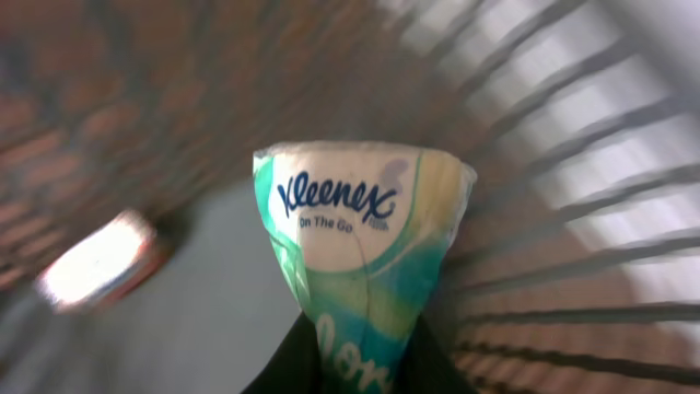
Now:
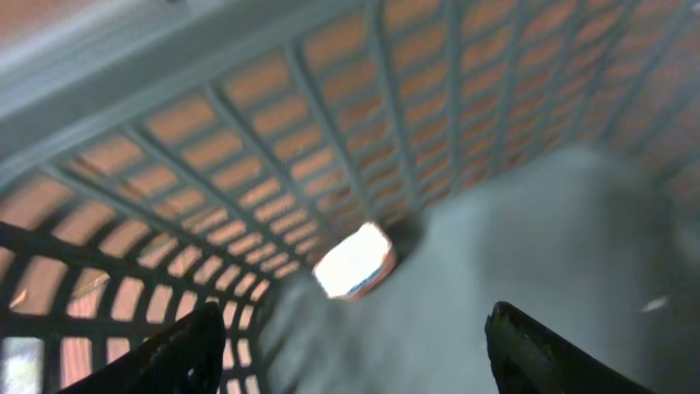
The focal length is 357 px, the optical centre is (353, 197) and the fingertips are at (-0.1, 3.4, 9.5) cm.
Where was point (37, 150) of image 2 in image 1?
out of view
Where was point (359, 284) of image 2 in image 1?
[110, 284]
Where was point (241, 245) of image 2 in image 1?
out of view
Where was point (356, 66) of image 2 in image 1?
[77, 38]
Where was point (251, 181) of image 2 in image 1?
out of view
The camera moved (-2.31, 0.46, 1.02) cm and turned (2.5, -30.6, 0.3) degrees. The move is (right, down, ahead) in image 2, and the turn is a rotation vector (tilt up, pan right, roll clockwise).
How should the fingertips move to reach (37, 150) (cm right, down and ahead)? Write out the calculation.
Same point in image 1: out of view, so can't triangulate
Depth ~ 13.8 cm
Right of the camera ~ -12.4 cm
Down from the camera ~ -1.8 cm
Offset = (right, down, depth) - fingertips = (-12.4, -1.8, 13.8) - (-0.1, 3.4, 9.5) = (-12.3, -5.2, 4.3) cm
If I closed now, would that point be between the fingertips? no
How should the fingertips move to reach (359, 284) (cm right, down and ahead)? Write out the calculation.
Same point in image 1: (110, 284)
Lens distortion: small, but there's too little parallax to triangulate reliably
Depth ~ 24.6 cm
Right of the camera = (x - centre x) * depth / focal length = (359 - 353) * 24.6 / 357 = 0.4 cm
Down from the camera = (y - centre y) * depth / focal length = (284 - 197) * 24.6 / 357 = 6.0 cm
Offset = (right, down, depth) - fingertips = (0.4, 6.0, 24.6) - (-0.1, 3.4, 9.5) = (0.5, 2.6, 15.1) cm
If I closed now, would that point be between the fingertips? no
